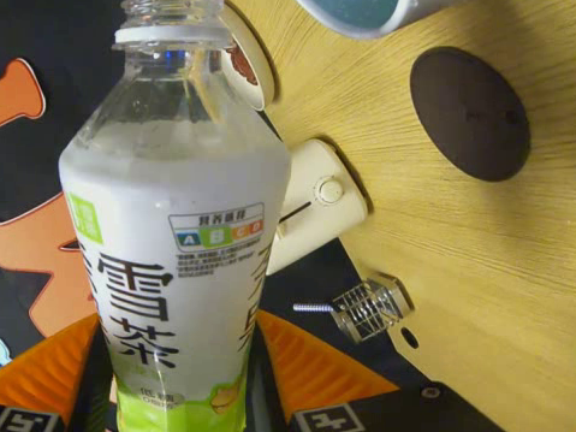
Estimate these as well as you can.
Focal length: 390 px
### Compare the depth of the dark round coaster at pixel (470, 114) and the small metal clip at pixel (367, 305); which is closer to the camera?
the dark round coaster

### Please verify whether the lens is less than 200 cm from the spot at (37, 313). Yes or no?
yes

### How much further from the lens than the spot at (221, 408) is the spot at (41, 3)?
44.2 cm

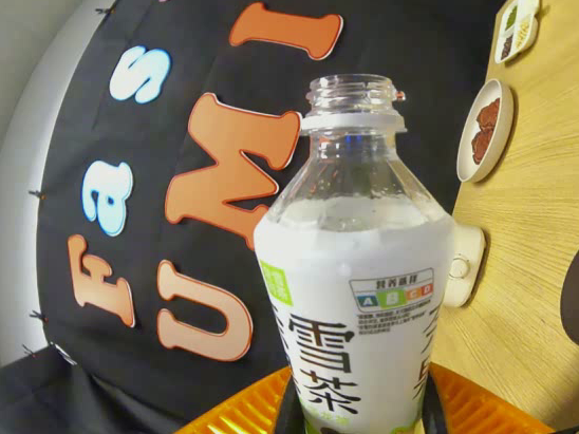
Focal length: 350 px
### Compare the depth of the uncapped bottle at pixel (357, 291) and the spot at (123, 291); which is closer to the camera?
the uncapped bottle at pixel (357, 291)

### Please verify whether the lens is less than 43 cm from the spot at (184, 130). Yes or no?
no

### How much further from the lens than the spot at (367, 171) is the spot at (551, 183)?
18.0 cm

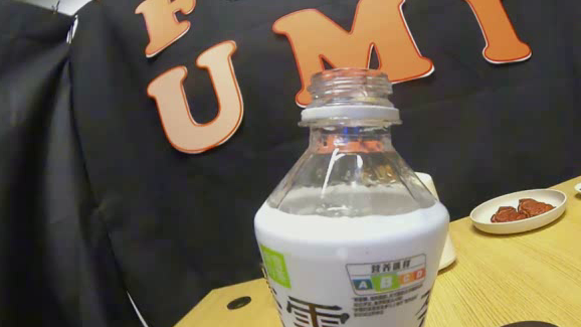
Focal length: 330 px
### Compare the depth of the spot at (305, 275) and the spot at (220, 278); which is closer to the camera?
the spot at (305, 275)

### Please verify whether the lens is less than 4.4 cm from the bottle at pixel (351, 270). Yes or no?
no

### How much further from the lens than the spot at (275, 235) is the spot at (557, 253)?
21.3 cm

